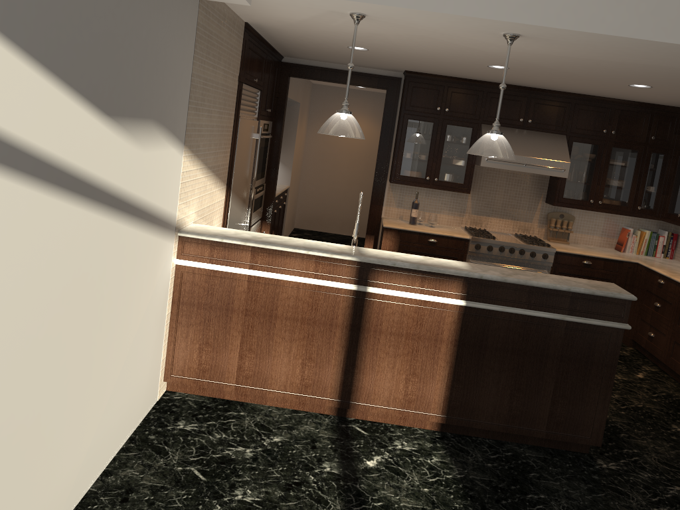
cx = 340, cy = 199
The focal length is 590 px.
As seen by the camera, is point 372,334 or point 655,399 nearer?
point 372,334

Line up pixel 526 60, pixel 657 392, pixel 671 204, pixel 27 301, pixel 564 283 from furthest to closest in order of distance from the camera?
pixel 671 204
pixel 657 392
pixel 526 60
pixel 564 283
pixel 27 301

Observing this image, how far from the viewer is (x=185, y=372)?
3781mm

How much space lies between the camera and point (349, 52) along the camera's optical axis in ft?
18.3

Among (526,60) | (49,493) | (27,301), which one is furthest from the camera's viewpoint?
(526,60)

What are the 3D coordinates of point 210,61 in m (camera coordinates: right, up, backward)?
(-0.85, 0.90, -3.83)

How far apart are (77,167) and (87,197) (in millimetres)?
170

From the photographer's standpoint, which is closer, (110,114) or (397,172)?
(110,114)

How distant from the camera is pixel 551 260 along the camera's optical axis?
6.25 meters

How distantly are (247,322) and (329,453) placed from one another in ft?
3.06

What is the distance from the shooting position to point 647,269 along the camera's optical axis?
19.9 feet

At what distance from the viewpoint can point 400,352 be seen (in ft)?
12.2

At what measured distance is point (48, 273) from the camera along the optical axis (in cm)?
213

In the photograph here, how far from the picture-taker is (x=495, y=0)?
336 cm

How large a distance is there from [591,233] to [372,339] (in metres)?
4.20

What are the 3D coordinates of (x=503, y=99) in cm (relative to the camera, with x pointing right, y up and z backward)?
(180, 110, -645)

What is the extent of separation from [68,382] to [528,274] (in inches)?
107

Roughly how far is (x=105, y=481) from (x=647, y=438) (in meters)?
3.56

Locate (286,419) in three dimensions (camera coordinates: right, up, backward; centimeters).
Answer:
(-34, -139, -371)

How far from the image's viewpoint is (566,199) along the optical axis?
6.53 meters

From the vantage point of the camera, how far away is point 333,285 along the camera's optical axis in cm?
365

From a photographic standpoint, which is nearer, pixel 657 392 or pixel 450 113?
pixel 657 392

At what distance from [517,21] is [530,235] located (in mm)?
3933
